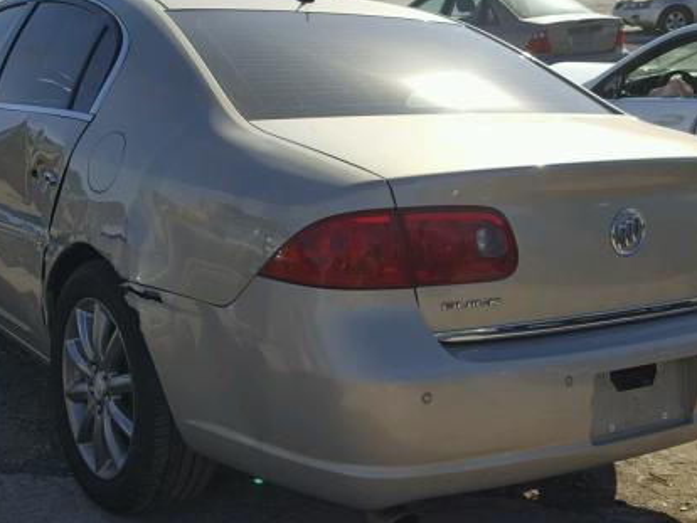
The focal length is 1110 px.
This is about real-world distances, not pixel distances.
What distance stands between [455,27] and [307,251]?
1.91m

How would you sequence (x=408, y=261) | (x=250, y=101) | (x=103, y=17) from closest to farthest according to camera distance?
(x=408, y=261), (x=250, y=101), (x=103, y=17)

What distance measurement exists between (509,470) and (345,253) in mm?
689

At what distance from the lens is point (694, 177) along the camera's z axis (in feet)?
10.2

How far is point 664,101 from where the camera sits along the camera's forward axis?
670 cm

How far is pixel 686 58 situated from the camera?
696 centimetres

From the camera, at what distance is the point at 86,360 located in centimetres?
355

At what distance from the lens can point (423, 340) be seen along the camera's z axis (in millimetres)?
2679

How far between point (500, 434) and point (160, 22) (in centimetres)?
179

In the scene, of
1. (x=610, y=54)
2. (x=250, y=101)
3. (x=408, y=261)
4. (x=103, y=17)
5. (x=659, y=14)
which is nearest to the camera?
(x=408, y=261)

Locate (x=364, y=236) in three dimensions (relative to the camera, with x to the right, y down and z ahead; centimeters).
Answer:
(4, -6, 268)

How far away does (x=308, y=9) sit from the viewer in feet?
13.3

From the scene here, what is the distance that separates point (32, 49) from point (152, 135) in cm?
129

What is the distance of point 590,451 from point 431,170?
2.75 feet

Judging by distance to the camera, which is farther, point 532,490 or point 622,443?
point 532,490

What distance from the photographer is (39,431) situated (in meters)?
4.18

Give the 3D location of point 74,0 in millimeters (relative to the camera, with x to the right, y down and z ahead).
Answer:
(-1018, -971, 4133)

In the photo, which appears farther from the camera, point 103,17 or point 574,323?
point 103,17

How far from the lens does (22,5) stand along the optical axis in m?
4.53

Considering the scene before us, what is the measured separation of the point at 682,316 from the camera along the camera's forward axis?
3.10m

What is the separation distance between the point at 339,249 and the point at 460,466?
2.01 ft

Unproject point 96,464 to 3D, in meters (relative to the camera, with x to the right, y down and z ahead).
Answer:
(-0.80, 0.65, 3.53)
